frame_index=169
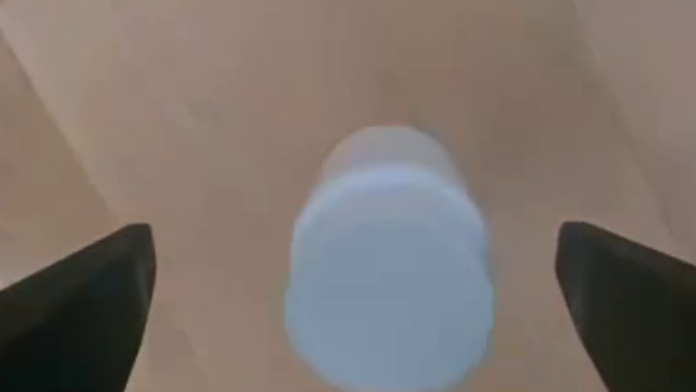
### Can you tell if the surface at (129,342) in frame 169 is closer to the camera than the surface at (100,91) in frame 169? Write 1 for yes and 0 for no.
1

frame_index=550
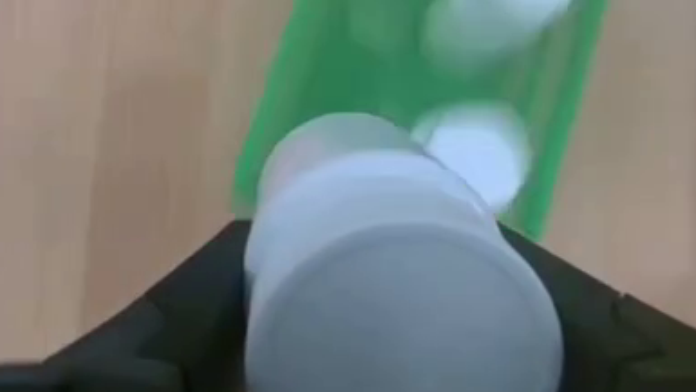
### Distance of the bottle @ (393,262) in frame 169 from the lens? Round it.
About 4 inches.

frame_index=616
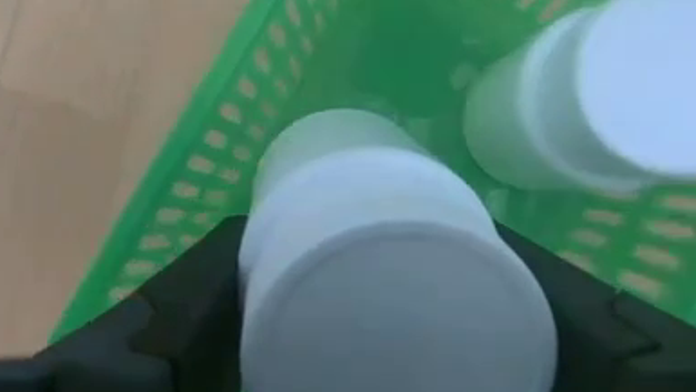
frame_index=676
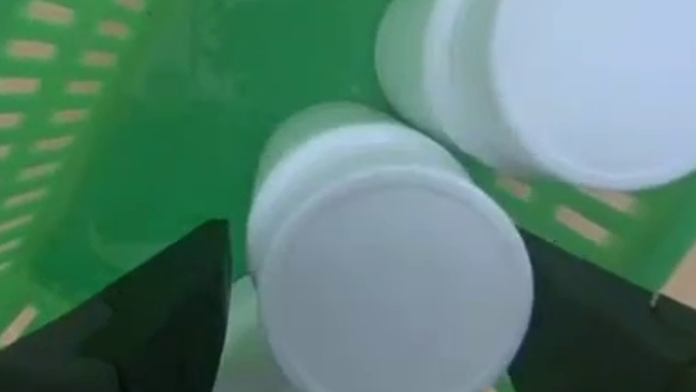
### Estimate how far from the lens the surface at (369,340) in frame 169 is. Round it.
Roughly 4 inches.

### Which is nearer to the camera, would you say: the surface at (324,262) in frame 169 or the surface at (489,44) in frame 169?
The surface at (324,262) in frame 169 is closer.

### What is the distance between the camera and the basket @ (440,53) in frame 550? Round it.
Depth: 11 inches.

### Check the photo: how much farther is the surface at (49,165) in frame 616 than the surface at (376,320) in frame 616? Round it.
Close to 4 inches.

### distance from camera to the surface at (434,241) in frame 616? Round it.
The camera is 3 inches from the surface at (434,241) in frame 616.

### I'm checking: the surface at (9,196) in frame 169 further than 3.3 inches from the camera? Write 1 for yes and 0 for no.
1

